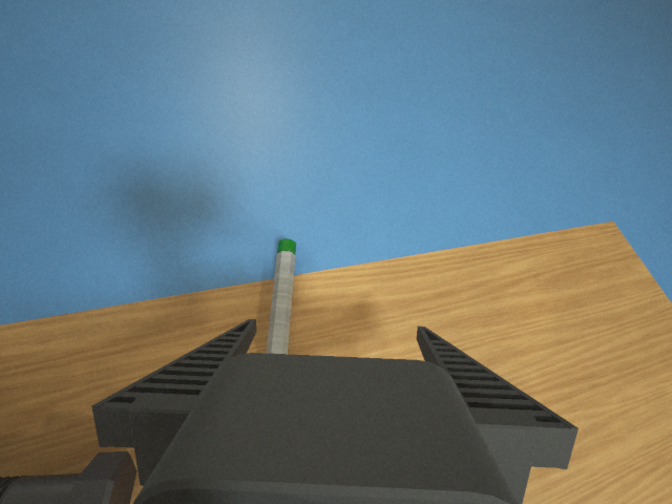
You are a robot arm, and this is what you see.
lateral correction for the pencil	left
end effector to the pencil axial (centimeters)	3
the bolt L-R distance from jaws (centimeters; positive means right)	-8
